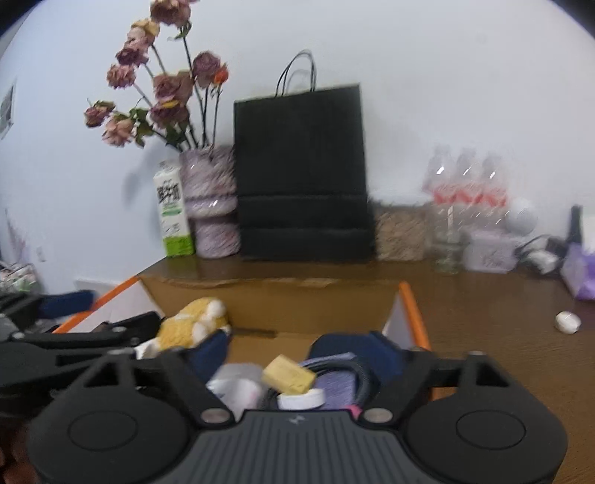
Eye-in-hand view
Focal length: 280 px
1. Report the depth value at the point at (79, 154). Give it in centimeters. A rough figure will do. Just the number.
73
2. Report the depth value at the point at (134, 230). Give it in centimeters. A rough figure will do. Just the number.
77
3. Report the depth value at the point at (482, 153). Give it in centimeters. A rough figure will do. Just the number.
46
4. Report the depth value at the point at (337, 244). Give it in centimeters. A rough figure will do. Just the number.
50
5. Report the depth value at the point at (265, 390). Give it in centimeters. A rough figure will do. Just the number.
18
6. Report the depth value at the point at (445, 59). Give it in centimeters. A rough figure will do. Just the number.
40
